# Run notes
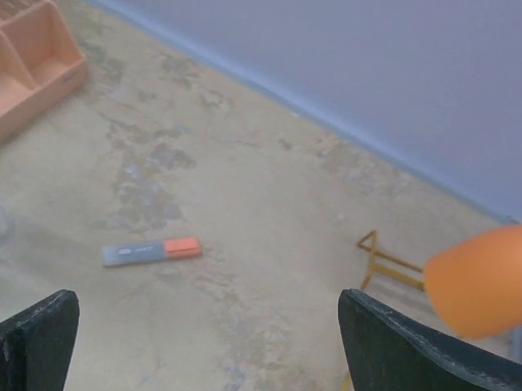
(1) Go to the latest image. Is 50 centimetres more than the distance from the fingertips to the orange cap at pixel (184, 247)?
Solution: yes
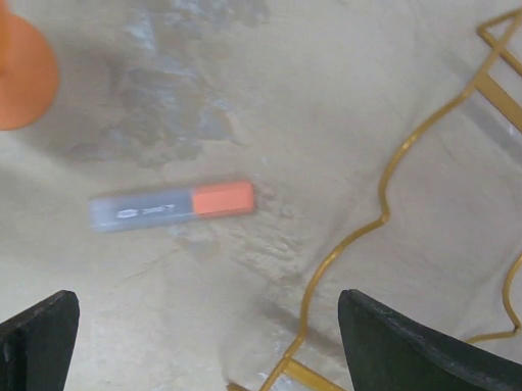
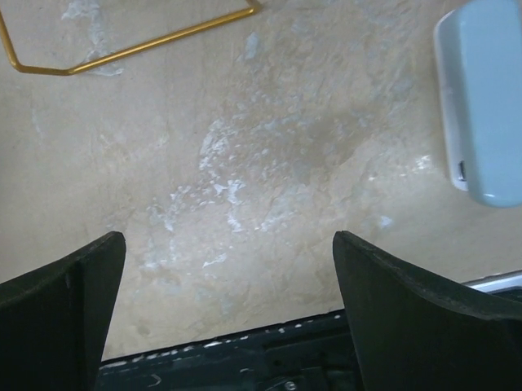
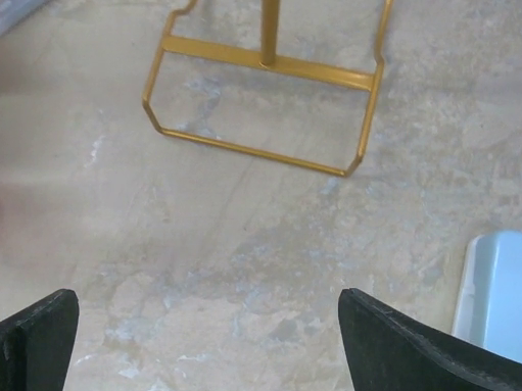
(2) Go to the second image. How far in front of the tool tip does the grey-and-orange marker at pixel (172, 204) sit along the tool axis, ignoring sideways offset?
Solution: 13.8 centimetres
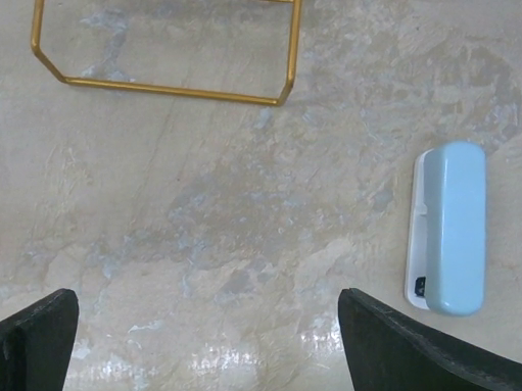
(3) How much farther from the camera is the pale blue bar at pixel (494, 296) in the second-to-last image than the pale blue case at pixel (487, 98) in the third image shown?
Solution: 10.1 centimetres
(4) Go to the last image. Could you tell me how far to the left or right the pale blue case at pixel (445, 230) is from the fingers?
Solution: 13.8 centimetres right
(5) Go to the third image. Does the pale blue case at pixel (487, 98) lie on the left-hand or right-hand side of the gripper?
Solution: right
